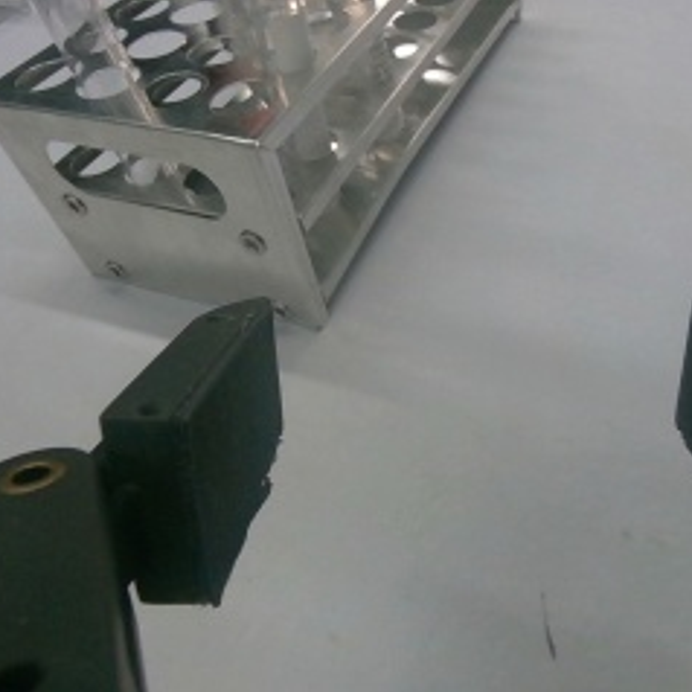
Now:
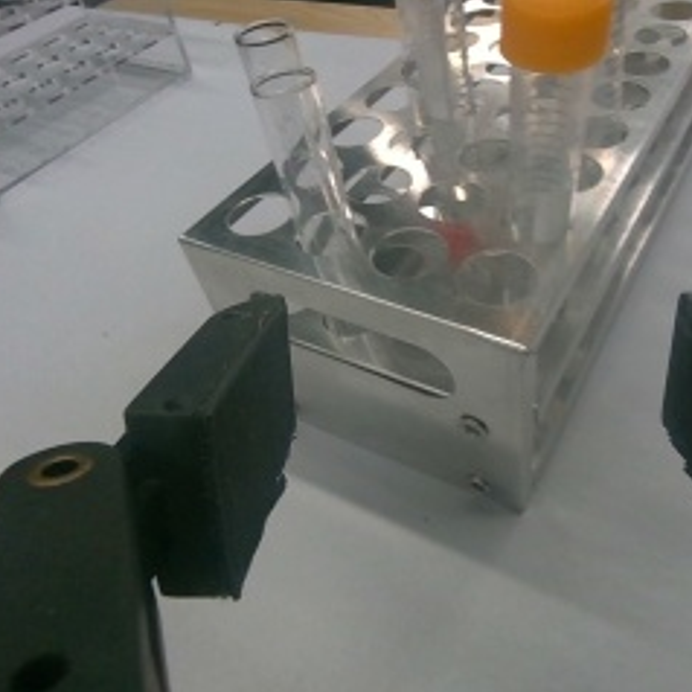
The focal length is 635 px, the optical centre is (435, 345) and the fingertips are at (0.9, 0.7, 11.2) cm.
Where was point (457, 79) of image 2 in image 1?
out of view
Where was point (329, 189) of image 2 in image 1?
[112, 52]
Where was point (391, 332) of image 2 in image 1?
[160, 155]
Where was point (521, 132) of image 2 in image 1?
out of view
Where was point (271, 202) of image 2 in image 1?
[56, 66]
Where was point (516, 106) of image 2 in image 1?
out of view
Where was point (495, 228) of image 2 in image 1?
[246, 64]
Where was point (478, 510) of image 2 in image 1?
[280, 332]
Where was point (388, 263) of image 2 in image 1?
[156, 97]
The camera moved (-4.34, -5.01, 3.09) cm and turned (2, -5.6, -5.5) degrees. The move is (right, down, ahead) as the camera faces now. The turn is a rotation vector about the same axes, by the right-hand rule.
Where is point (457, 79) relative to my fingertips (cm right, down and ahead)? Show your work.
In image 1: out of view, so can't triangulate
Depth: about 19.2 cm
Right of the camera = (x - centre x) * depth / focal length = (457 - 435) * 19.2 / 635 = 0.7 cm
Down from the camera = (y - centre y) * depth / focal length = (79 - 345) * 19.2 / 635 = -8.0 cm
From the fingertips = (right, down, depth) - fingertips = (0.7, -8.0, 19.2) - (0.9, 0.7, 11.2) = (-0.2, -8.7, 8.0) cm
If I closed now, would that point be between the fingertips? no
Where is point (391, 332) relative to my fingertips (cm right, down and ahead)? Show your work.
In image 1: (160, 155)
Lens distortion: small
Without the rotation = (160, 155) rotated by (-2, 5.6, 5.5) degrees = (250, 164)
Parallax in y = 164 - 332 = -168 px
Pixels from centre = 164 - 345 = -181 px
Depth = (focal length * move down - pixels from centre * move ahead) / parallax = (635 * (-5.01) - (-181) * 3.09) / (-168) = (-3181.35 - (-559.29)) / (-168) = -2622.06 / (-168) = 15.6 cm
Right of the camera = (x - centre x) * depth / focal length = (391 - 435) * 15.6 / 635 = -1.1 cm
Down from the camera = (y - centre y) * depth / focal length = (332 - 345) * 15.6 / 635 = -0.3 cm
From the fingertips = (right, down, depth) - fingertips = (-1.1, -0.3, 15.6) - (0.9, 0.7, 11.2) = (-2.0, -1.0, 4.4) cm
If I closed now, would that point be between the fingertips? no
